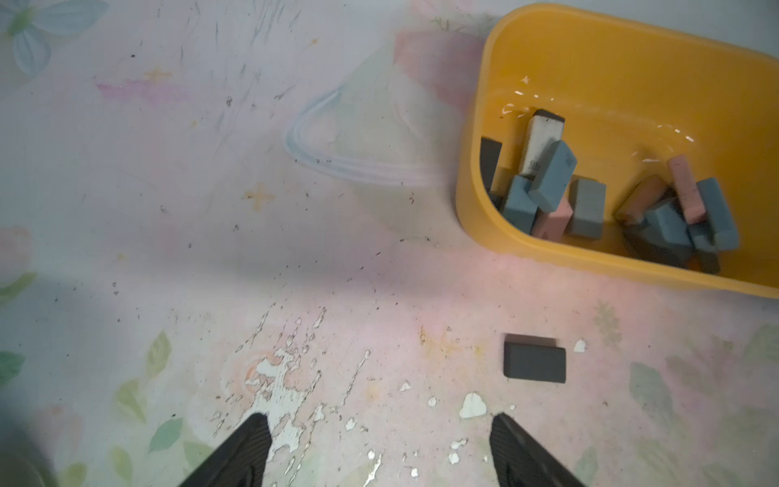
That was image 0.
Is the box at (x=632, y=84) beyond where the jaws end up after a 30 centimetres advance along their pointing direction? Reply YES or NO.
NO
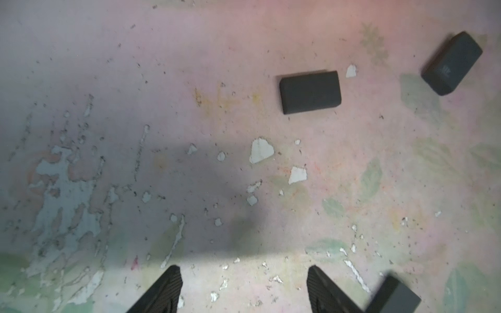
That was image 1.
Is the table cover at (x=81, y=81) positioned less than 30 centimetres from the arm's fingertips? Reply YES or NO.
YES
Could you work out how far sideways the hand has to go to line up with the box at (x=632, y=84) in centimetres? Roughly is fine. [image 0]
Looks like 20 centimetres to the right.
